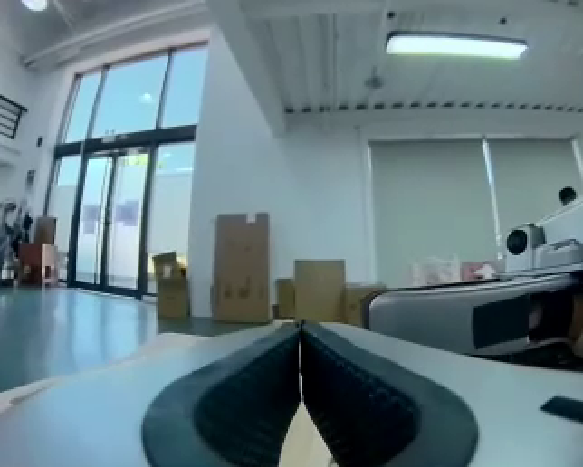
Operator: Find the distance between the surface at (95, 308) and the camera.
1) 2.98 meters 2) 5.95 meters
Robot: 1) 2.98 meters
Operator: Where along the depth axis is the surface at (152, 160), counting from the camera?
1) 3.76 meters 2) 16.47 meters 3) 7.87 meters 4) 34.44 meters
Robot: 1) 3.76 meters
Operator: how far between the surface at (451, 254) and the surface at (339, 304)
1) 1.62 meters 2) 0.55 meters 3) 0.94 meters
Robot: 1) 1.62 meters
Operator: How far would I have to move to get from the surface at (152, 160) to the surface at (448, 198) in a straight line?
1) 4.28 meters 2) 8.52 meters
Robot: 1) 4.28 meters
